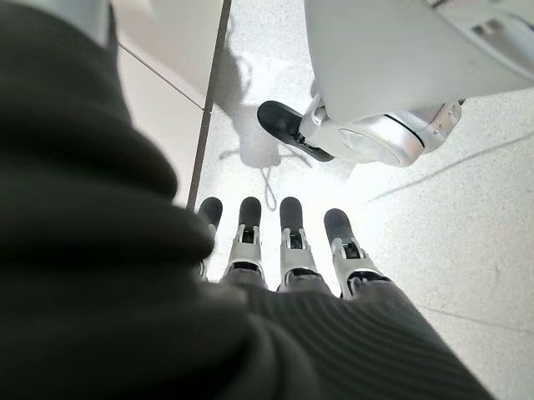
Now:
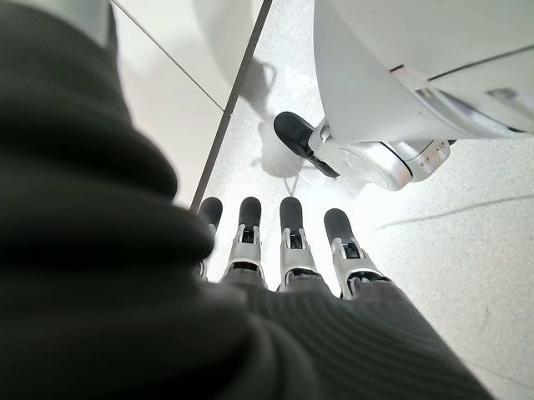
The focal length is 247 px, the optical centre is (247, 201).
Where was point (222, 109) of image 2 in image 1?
[201, 108]
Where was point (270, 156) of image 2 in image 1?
[258, 150]
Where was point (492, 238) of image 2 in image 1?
[492, 198]
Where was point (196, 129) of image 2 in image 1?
[178, 134]
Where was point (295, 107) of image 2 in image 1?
[276, 95]
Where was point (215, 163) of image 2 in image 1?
[203, 165]
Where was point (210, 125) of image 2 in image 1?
[192, 127]
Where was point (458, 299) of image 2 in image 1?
[468, 263]
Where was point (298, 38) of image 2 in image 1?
[268, 22]
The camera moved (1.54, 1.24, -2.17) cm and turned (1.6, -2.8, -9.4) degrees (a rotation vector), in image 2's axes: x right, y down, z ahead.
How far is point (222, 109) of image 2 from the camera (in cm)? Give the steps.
Match in image 1: (201, 108)
Lens distortion: small
With the camera's turn undone = (201, 108) rotated by (-1.6, 2.8, 9.4) degrees = (229, 111)
Parallax in x = 229 - 222 = 7 px, too small to triangulate
Estimated depth ≈ 49.8 cm
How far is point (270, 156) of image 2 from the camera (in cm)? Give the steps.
Match in image 1: (258, 150)
Lens distortion: small
With the camera's turn undone = (258, 150) rotated by (-1.6, 2.8, 9.4) degrees = (278, 160)
Parallax in x = 278 - 270 = 8 px, too small to triangulate
Estimated depth ≈ 54.5 cm
